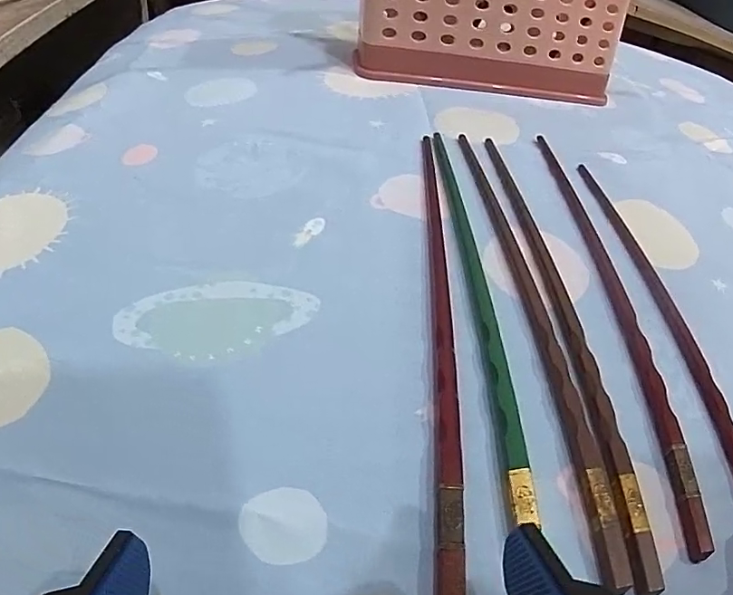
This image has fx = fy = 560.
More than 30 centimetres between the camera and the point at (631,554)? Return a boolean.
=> False
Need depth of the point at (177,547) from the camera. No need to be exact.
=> Around 13 centimetres
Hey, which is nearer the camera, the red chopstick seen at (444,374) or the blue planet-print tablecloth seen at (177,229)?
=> The red chopstick
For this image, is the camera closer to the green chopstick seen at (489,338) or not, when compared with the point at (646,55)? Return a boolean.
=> True
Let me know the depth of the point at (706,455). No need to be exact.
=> Around 17 centimetres
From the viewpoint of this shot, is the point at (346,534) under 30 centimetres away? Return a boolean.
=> True
